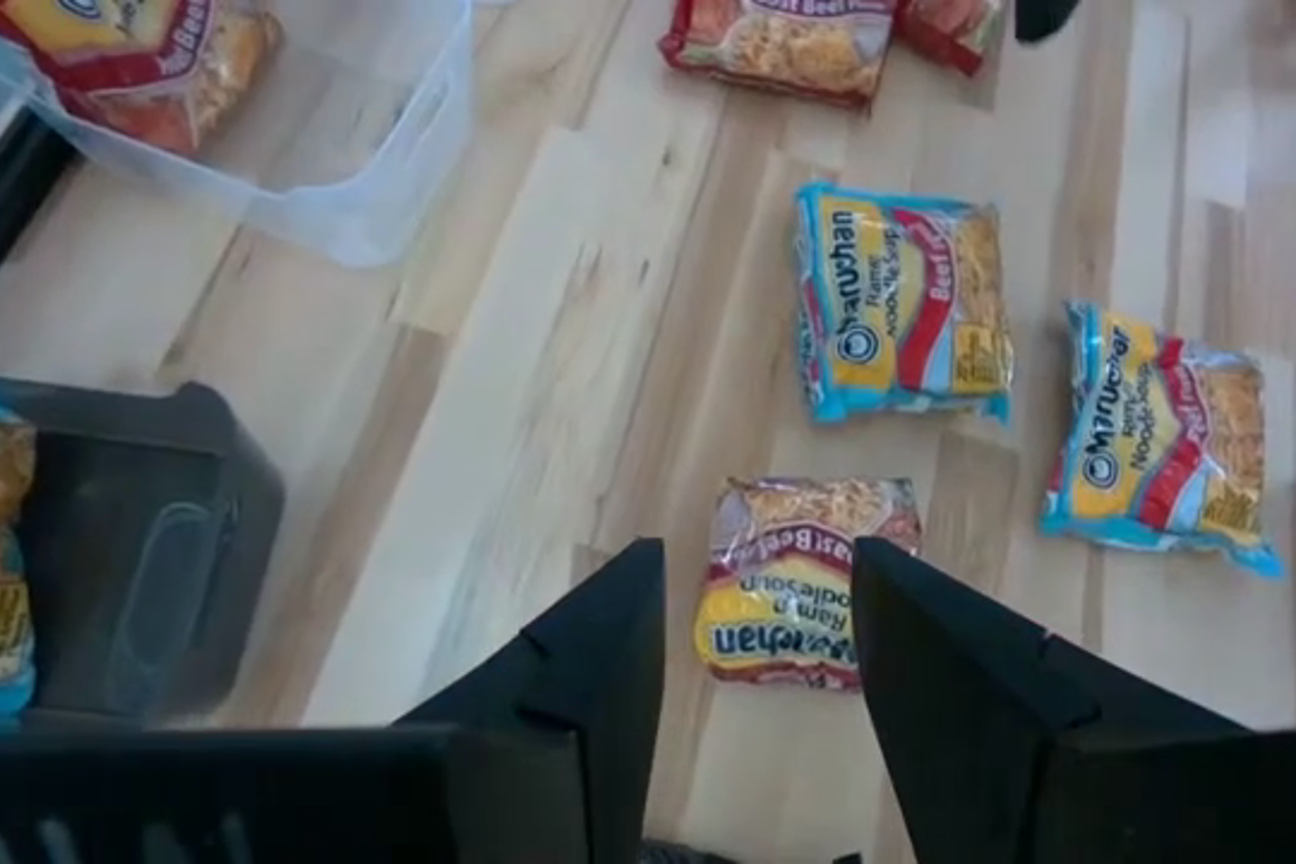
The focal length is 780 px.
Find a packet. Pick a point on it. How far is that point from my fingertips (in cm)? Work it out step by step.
Where the fingertips would meet: at (757, 575), depth ≈ 11.0 cm
Packet: at (1155, 488), depth ≈ 40.2 cm
Forward = object depth − fingertip depth = 40.2 − 11.0 = 29.2 cm
Right of the fingertips ≈ 23.5 cm
Down from the fingertips ≈ 0.6 cm
Total distance = √(forward² + right² + down²) = √(29.2² + 23.5² + 0.6²) = 37.5 cm
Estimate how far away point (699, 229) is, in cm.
45.2
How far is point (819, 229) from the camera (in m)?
0.427
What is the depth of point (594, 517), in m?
0.390
